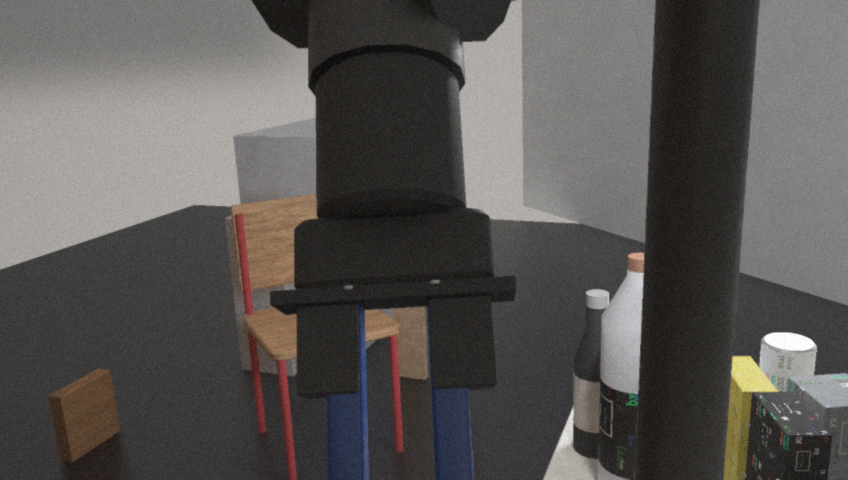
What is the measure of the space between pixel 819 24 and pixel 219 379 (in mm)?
3271

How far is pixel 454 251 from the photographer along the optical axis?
11.36 inches

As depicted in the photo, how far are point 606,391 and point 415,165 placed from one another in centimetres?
69.2

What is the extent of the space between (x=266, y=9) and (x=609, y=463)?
75.4 cm

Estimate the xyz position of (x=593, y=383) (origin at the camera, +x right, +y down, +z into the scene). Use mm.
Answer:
(227, 192, 996)

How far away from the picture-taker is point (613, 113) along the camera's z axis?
16.475 ft

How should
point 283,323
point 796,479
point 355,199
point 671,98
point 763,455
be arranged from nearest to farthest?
1. point 355,199
2. point 671,98
3. point 796,479
4. point 763,455
5. point 283,323

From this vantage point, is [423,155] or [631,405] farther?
[631,405]

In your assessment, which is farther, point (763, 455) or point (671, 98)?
point (763, 455)

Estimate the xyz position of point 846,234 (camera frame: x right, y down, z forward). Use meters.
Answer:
(2.076, -0.027, 3.650)

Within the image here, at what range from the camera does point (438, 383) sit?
27.9 centimetres

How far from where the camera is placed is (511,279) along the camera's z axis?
11.23 inches

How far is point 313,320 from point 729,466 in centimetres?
75.5

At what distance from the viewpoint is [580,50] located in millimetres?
5227

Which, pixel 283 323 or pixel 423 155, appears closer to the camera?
pixel 423 155

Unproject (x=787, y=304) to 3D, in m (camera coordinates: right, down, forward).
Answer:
(1.833, 0.325, 3.747)

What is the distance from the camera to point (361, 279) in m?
0.289

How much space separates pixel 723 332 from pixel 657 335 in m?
0.046

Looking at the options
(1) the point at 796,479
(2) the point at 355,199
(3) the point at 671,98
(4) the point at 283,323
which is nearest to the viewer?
(2) the point at 355,199

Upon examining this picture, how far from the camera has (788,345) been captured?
1.096m

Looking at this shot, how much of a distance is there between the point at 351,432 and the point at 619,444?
0.698 m

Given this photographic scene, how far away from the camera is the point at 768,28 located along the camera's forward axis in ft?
12.671

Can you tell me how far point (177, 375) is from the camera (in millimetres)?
3233
